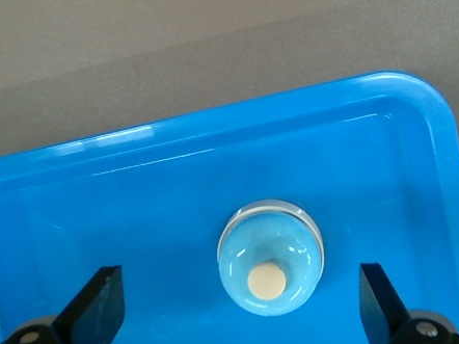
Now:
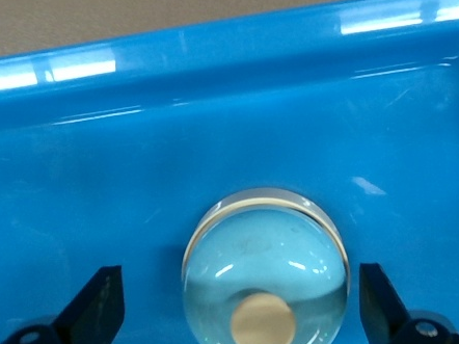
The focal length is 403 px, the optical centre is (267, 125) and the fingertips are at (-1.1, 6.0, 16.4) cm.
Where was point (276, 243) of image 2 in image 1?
[272, 233]
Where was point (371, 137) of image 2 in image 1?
[332, 162]
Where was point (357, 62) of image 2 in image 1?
[319, 118]
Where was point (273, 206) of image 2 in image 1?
[271, 211]
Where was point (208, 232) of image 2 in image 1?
[232, 229]
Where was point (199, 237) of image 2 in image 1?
[227, 233]
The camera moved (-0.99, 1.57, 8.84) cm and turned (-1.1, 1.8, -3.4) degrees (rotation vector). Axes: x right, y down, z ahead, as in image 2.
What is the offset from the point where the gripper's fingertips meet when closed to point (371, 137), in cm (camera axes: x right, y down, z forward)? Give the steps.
Same point in image 1: (332, 162)
Lens distortion: small
Without the rotation = (332, 162) rotated by (1.1, -1.8, 3.4) degrees = (317, 157)
Shift in x = 317 - 371 = -54 px
Pixels from centre = 317 - 267 = 50 px
Depth = (focal length × move right - pixels from centre × move ahead) / shift = (403 × (-0.99) - 50 × 8.84) / (-54) = (-398.97 - 442) / (-54) = -840.97 / (-54) = 15.6 cm
Right of the camera = (x - centre x) × depth / focal length = (371 - 267) × 15.6 / 403 = 4.0 cm
Down from the camera = (y - centre y) × depth / focal length = (137 - 125) × 15.6 / 403 = 0.5 cm
Offset = (right, down, depth) - fingertips = (4.0, 0.5, 15.6) - (-1.1, 6.0, 16.4) = (5.1, -5.5, -0.8) cm
If I closed now, would that point be between the fingertips? no
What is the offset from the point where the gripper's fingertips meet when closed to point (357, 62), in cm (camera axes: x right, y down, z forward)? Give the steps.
Same point in image 1: (319, 118)
Lens distortion: small
Without the rotation = (319, 118) rotated by (1.1, -1.8, 3.4) degrees = (307, 113)
Shift in y = 113 - 62 = 51 px
Pixels from centre = 113 - 125 = -12 px
Depth = (focal length × move down - pixels from centre × move ahead) / shift = (403 × 1.57 - (-12) × 8.84) / 51 = (632.71 - (-106.08)) / 51 = 738.79 / 51 = 14.5 cm
Right of the camera = (x - centre x) × depth / focal length = (357 - 267) × 14.5 / 403 = 3.2 cm
Down from the camera = (y - centre y) × depth / focal length = (62 - 125) × 14.5 / 403 = -2.3 cm
Offset = (right, down, depth) - fingertips = (3.2, -2.3, 14.5) - (-1.1, 6.0, 16.4) = (4.3, -8.3, -1.9) cm
If I closed now, would that point be between the fingertips? no
